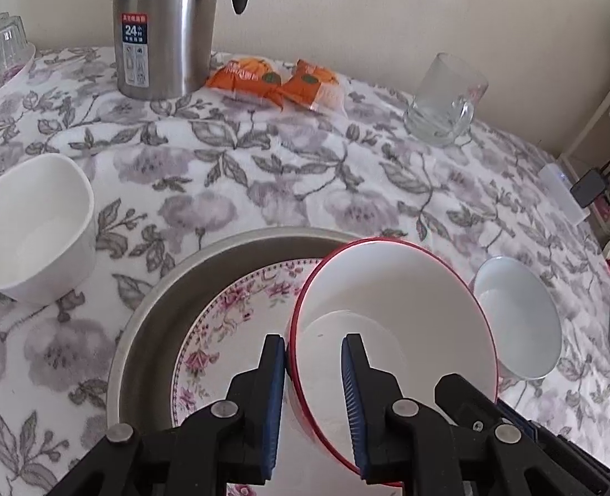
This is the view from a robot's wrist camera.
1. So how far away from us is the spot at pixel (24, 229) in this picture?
227mm.
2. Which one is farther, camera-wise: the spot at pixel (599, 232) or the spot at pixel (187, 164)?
The spot at pixel (599, 232).
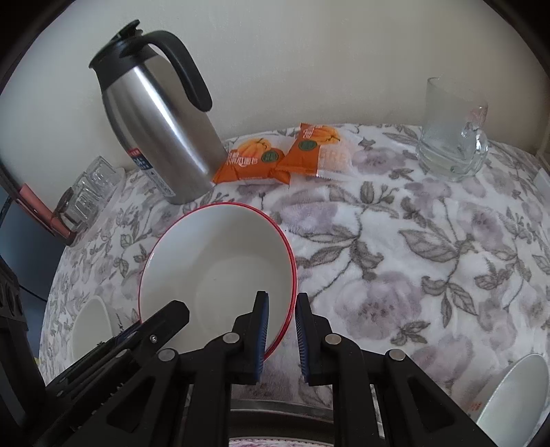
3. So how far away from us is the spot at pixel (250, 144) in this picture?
252mm.
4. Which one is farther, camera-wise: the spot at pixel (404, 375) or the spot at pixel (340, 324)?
The spot at pixel (340, 324).
